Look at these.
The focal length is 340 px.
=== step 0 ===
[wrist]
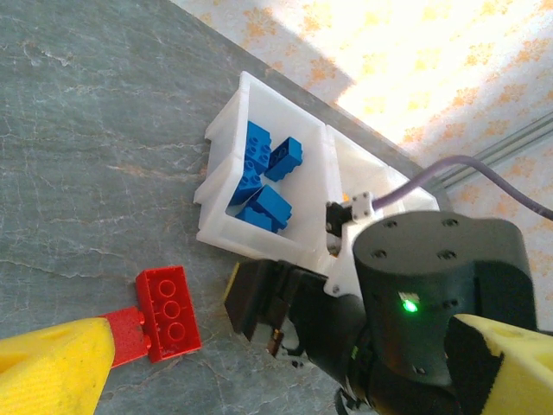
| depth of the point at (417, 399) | 160 mm |
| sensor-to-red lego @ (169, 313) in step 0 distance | 250 mm |
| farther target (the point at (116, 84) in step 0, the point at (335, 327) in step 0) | the point at (116, 84) in step 0 |
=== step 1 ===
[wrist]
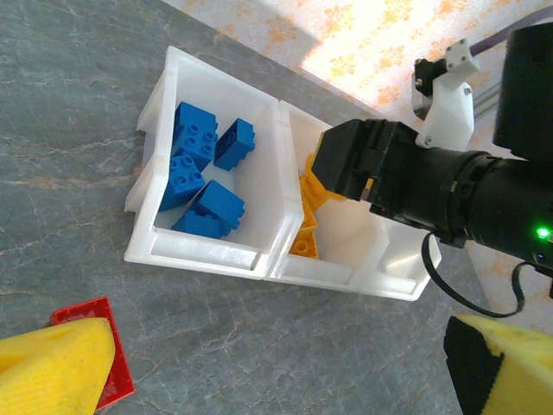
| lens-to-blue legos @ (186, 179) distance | 281 mm |
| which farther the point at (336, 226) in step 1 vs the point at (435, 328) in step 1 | the point at (435, 328) in step 1 |
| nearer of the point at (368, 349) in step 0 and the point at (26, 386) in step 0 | the point at (26, 386) in step 0 |
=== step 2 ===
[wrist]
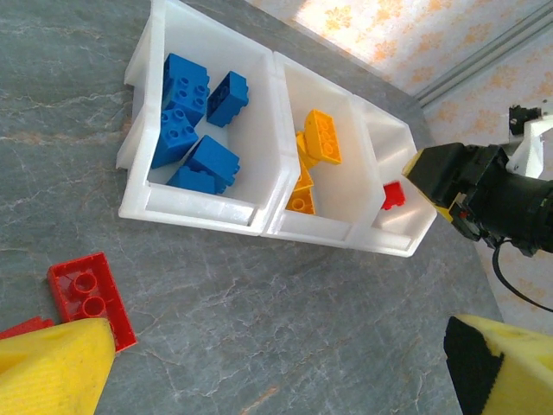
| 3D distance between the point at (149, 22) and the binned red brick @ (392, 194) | 327 mm |
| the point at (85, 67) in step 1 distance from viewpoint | 325 mm |
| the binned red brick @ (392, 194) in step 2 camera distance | 433 mm |
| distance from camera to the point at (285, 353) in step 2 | 305 mm |
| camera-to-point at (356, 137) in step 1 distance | 257 mm |
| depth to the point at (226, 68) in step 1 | 464 mm |
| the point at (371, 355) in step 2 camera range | 370 mm |
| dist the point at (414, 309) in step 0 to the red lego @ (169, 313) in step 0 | 179 mm |
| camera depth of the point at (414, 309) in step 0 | 134 mm |
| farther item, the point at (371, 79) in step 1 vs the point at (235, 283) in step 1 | the point at (371, 79) in step 1 |
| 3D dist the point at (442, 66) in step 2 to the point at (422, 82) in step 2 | 52 mm |
